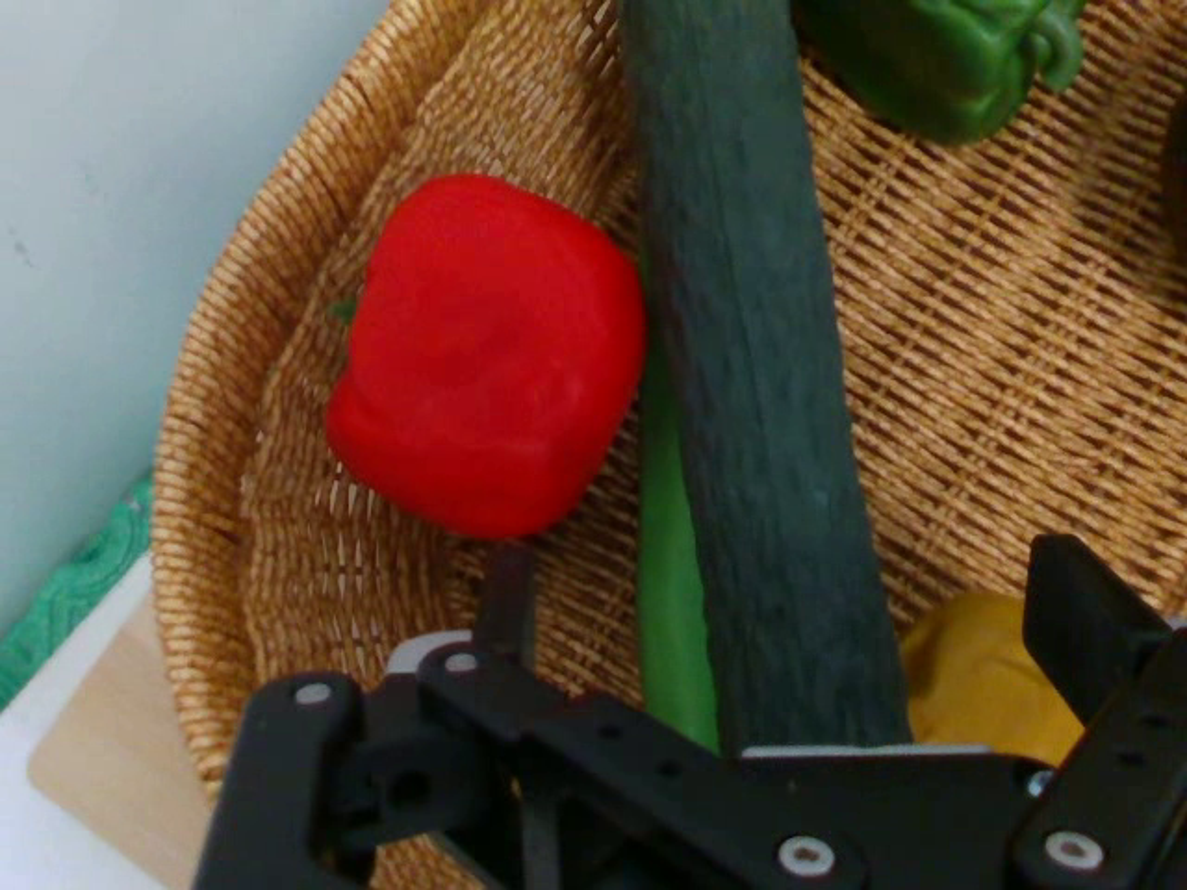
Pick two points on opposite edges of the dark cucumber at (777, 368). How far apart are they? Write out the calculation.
True span ≈ 3.4 cm
Endpoints: (671, 386), (843, 358)
Span in the image = √((843 − 671)² + (386 − 358)²) = 174 px
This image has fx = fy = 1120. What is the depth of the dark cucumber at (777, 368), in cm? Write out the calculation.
Depth = focal length × true span / span in the image = 1120 × 3.4 / 174 = 21.9 cm
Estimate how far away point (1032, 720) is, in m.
0.222
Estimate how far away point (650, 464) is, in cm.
25.9
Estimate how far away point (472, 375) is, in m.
0.229
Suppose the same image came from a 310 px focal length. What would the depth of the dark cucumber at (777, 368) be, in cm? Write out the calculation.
Depth = focal length × true span / span in the image = 310 × 3.4 / 174 = 6.1 cm
